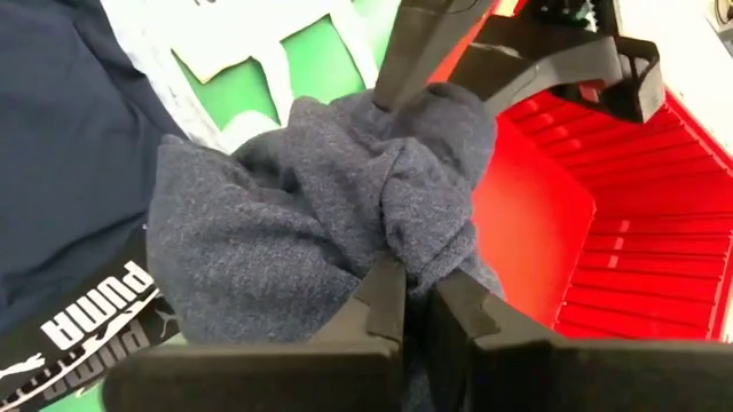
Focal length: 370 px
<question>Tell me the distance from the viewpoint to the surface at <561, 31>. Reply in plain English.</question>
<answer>I'd estimate 156 millimetres.</answer>
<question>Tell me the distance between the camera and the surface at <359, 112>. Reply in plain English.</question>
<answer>I'd estimate 138 millimetres.</answer>
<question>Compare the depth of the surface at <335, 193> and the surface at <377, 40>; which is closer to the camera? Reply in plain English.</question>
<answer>The nearer one is the surface at <335, 193>.</answer>
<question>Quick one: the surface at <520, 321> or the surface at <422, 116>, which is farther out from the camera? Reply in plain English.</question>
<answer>The surface at <422, 116>.</answer>
